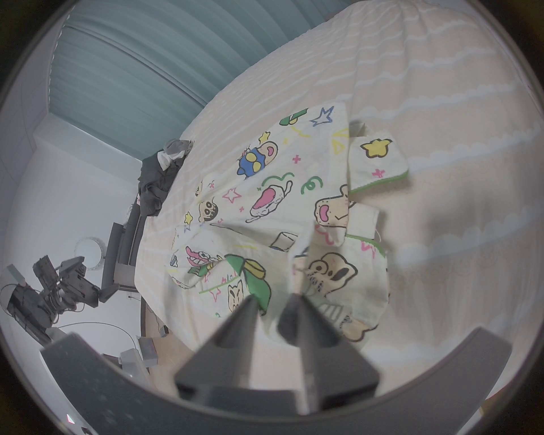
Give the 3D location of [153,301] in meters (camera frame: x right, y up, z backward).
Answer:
(-0.414, -0.290, -0.380)

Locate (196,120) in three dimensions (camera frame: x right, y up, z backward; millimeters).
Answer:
(-602, 782, -964)

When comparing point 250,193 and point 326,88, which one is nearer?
point 250,193

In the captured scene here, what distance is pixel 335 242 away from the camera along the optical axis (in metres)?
0.102

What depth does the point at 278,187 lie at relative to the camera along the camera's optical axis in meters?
0.144

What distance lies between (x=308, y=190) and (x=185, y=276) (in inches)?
7.92

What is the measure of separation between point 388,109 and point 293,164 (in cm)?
14.0

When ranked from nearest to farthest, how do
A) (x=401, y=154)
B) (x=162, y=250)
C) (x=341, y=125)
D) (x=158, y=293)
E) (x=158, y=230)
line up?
(x=401, y=154), (x=341, y=125), (x=158, y=293), (x=162, y=250), (x=158, y=230)

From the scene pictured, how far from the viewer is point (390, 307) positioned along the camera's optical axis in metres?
0.080

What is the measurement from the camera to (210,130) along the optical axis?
52.2 centimetres

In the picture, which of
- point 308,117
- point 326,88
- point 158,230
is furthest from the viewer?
point 158,230

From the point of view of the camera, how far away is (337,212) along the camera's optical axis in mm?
107

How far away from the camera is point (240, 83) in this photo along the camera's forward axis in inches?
24.13

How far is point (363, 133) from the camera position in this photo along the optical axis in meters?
0.123

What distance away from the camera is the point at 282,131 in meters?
0.157

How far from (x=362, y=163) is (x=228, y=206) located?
0.155 metres

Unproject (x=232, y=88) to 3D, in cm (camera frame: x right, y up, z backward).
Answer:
(-22.9, 75.9, -67.1)

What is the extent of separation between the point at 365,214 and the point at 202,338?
29.1 cm

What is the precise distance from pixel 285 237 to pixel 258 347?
12.9cm

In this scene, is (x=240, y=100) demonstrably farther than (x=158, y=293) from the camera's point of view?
Yes

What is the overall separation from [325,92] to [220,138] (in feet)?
1.083

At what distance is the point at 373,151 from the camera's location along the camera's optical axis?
0.090m

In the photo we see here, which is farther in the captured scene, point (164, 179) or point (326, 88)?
point (164, 179)
